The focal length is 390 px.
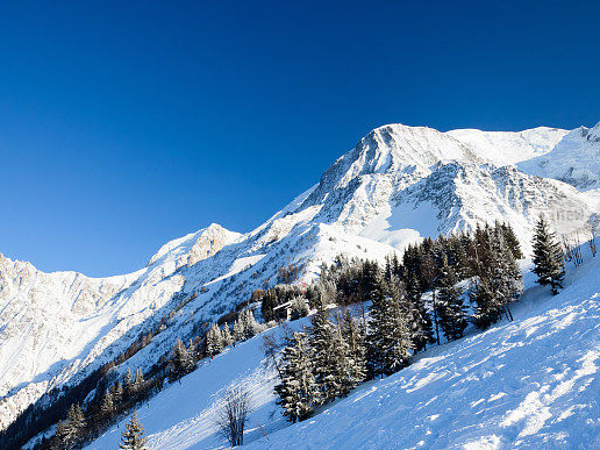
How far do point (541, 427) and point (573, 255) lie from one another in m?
51.6

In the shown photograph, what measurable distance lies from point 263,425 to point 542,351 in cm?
3016

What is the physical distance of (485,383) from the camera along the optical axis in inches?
591

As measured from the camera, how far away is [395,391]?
20263 mm

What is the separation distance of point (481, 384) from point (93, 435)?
93.6m

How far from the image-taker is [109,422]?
8476 cm

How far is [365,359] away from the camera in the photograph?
131 ft

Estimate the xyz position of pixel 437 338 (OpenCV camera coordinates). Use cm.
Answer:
(1612, 1319, 4319)

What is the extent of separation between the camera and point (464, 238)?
249ft

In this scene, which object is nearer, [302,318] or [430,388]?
[430,388]

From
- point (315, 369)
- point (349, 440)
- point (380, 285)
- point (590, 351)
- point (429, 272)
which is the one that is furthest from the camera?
point (429, 272)

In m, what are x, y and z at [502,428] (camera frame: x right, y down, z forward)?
(5.70, 5.69, 10.28)

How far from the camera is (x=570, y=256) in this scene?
164 ft

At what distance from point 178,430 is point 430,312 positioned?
1318 inches

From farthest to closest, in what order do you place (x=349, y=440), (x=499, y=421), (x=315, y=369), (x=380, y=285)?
(x=380, y=285)
(x=315, y=369)
(x=349, y=440)
(x=499, y=421)

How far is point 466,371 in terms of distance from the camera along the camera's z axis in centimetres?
1791

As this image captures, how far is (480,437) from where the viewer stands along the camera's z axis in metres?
10.2

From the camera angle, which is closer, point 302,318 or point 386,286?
point 386,286

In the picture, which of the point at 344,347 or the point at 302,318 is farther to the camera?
the point at 302,318

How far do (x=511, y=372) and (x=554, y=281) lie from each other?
3444 centimetres

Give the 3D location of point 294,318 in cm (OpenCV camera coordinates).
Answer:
(-36, 1913, 8044)

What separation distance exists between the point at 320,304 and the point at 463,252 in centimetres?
2657

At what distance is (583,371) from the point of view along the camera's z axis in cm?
1171
